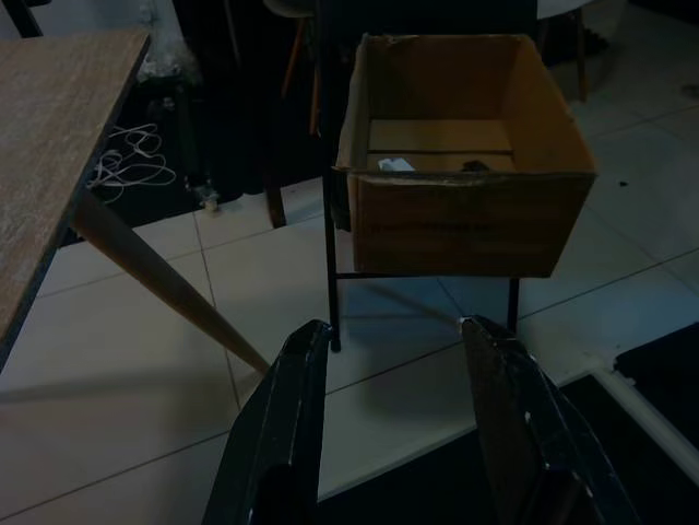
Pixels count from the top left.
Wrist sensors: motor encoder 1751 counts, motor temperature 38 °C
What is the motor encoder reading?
1751 counts
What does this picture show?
It shows a robot gripper's view of a dim room with an open cardboard box, a wooden table and a pale tiled floor.
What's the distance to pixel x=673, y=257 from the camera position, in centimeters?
116.3
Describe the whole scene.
An open cardboard box sits on a dark-framed stand or chair above a pale tiled floor, with a couple of small items inside it. A wooden table with an angled leg is on the left, and a tangle of white cable lies on a dark surface behind it. Two dark gripper fingers reach in from the bottom, and the room is dimly lit.
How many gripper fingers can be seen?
There are two gripper fingers.
